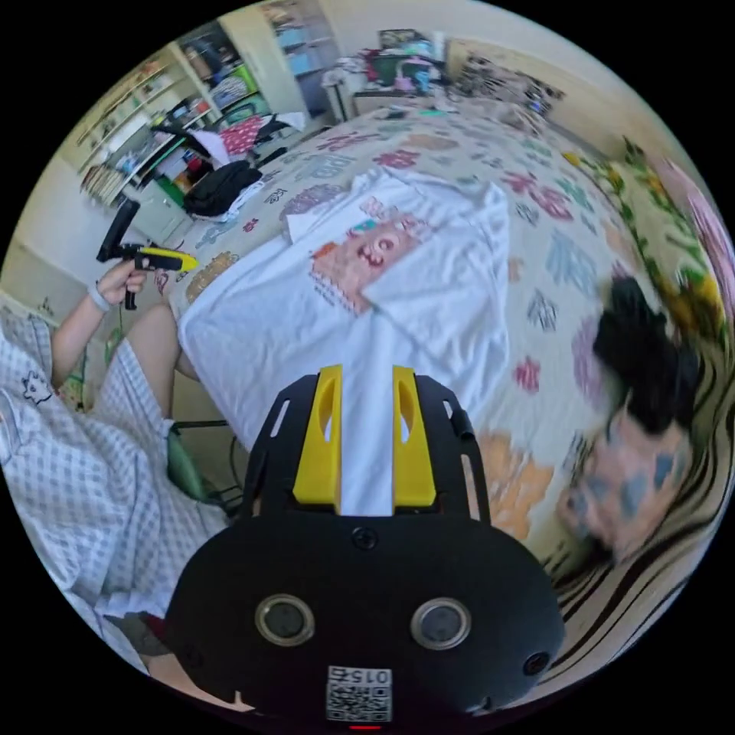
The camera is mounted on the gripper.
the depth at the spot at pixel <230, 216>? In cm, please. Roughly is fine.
Approximately 47 cm
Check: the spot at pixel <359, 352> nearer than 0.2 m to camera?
No
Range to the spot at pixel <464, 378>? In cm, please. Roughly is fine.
Approximately 27 cm
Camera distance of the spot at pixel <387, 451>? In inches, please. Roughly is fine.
Approximately 11 in
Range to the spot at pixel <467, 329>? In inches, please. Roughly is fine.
Approximately 11 in
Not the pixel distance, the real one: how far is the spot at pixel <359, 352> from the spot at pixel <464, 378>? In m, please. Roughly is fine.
Approximately 0.15 m
